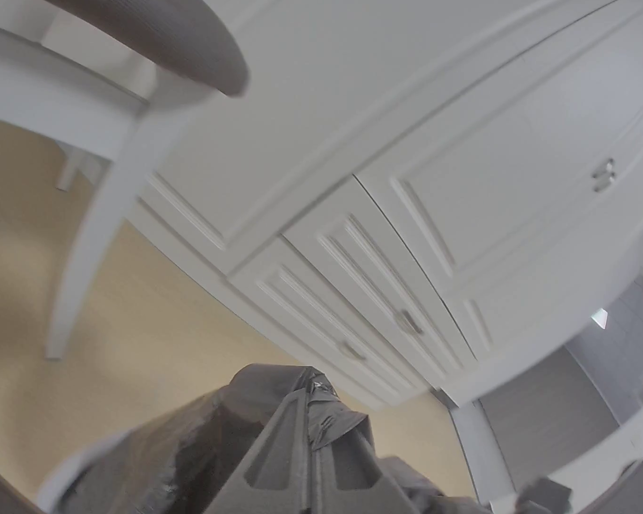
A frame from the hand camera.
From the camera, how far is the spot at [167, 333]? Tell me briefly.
About 16 inches from the camera.
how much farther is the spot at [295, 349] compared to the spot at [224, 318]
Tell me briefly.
Just about 4 inches.
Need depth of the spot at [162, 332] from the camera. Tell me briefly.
It's roughly 16 inches from the lens.
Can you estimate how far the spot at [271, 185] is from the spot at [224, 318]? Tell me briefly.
They're about 14 inches apart.
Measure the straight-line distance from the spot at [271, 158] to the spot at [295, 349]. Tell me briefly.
Estimated: 21 inches.
